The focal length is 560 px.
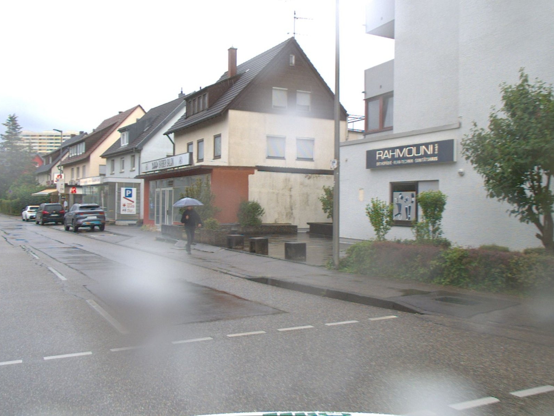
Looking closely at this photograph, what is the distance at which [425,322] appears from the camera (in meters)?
7.47

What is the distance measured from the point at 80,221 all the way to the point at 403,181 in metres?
23.3

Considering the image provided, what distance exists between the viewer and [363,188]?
19785 millimetres

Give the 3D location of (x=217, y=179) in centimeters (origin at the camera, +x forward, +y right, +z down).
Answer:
(2674, -285, -131)

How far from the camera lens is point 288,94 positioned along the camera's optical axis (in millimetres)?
31967

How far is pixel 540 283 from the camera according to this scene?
352 inches

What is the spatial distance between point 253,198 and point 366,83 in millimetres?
7662

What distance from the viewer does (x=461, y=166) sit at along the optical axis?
15.8 meters

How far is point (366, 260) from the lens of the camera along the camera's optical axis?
1218 cm

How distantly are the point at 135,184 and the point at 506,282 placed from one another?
38.9 meters

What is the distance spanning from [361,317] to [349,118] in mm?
26991

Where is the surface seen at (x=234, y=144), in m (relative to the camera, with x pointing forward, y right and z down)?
(30.37, -2.32, -3.29)

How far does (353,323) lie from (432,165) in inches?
407

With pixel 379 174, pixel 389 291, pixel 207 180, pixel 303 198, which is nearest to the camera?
pixel 389 291

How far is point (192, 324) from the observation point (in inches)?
298

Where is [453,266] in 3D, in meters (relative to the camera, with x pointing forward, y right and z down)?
(10.23, 3.23, 1.01)

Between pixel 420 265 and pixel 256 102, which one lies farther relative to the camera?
pixel 256 102

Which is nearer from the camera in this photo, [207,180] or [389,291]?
[389,291]

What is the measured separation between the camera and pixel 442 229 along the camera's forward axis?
1385cm

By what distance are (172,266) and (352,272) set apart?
5193 mm

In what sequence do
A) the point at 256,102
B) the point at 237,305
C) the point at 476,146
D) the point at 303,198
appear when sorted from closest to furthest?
the point at 237,305
the point at 476,146
the point at 303,198
the point at 256,102

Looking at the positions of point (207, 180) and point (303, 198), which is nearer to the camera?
point (207, 180)

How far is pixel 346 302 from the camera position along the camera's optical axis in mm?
9160
